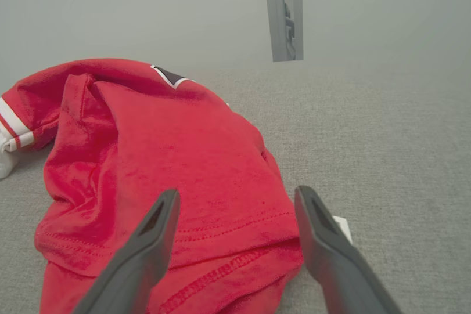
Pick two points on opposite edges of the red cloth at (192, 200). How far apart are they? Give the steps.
True size ≈ 14.2 cm
Endpoints: (34, 237), (281, 180)
Size in the image = √((281 - 34)² + (237 - 180)²) = 253 px
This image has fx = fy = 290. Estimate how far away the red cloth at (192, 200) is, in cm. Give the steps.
Distance from the camera = focal length · true size / size in the image = 290 · 14.2 / 253 = 16.3 cm
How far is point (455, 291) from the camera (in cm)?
12.1
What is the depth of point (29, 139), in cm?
23.9
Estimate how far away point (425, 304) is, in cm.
12.0
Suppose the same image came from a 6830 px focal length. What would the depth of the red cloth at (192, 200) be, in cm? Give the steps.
Distance from the camera = focal length · true size / size in the image = 6830 · 14.2 / 253 = 383.3 cm
